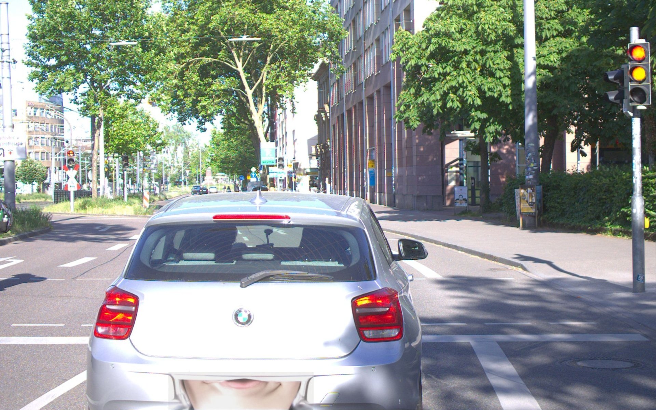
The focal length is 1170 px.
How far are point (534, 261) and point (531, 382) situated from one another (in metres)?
12.4

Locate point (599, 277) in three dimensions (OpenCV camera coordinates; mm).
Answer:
(4287, 1190, 18332)

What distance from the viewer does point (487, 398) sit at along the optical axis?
26.7 ft

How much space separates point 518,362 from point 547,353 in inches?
26.2

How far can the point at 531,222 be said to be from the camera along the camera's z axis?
3448 centimetres

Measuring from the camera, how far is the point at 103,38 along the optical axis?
62.6m

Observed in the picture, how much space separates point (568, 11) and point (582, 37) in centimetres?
94

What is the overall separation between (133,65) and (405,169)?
16616mm

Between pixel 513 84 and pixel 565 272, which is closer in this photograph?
pixel 565 272

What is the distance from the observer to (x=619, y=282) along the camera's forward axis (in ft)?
56.9

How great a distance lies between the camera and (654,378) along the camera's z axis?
9010mm

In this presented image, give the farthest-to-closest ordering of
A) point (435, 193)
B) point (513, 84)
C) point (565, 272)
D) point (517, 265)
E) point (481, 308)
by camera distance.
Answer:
point (435, 193), point (513, 84), point (517, 265), point (565, 272), point (481, 308)

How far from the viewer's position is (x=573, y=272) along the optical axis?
19.2 metres

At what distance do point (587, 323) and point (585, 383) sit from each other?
4.01 metres

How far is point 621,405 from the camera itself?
25.9 ft

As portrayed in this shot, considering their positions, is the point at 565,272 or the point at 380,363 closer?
the point at 380,363

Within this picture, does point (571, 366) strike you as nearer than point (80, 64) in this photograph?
Yes

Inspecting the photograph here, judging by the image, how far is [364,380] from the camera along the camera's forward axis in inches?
219

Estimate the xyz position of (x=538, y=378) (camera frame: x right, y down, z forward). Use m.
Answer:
(1.63, 1.35, 8.95)

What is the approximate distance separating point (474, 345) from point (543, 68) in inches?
961

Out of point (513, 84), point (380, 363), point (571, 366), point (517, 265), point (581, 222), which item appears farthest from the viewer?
point (513, 84)

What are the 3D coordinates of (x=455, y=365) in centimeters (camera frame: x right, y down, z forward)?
(106, 134, 958)

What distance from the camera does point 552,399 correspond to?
26.5 feet
